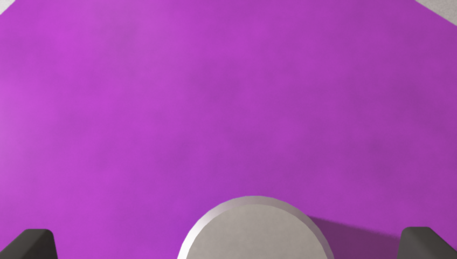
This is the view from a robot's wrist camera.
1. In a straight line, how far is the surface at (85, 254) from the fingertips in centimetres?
20.2 cm.
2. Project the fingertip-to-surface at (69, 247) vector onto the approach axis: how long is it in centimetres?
13.7 cm.
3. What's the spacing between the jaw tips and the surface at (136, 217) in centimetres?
18.3 cm.
